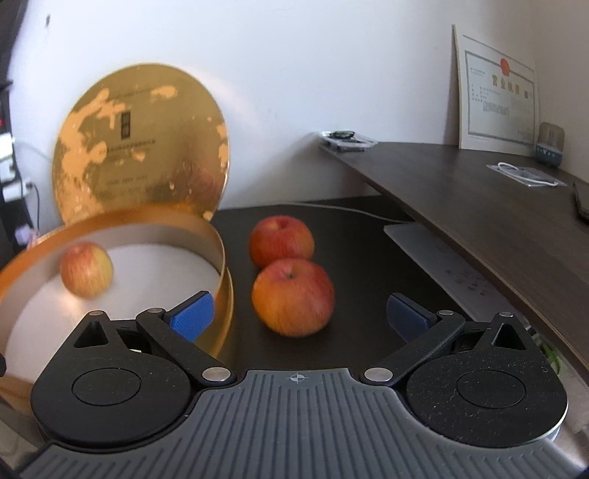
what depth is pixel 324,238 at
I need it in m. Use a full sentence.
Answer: Pixel 324,238 lies at roughly 0.458m from the camera.
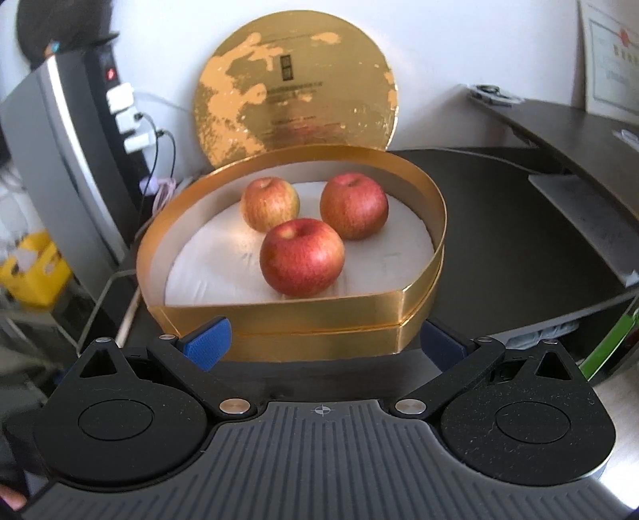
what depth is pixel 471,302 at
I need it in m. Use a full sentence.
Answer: Pixel 471,302 lies at roughly 0.292m from the camera.
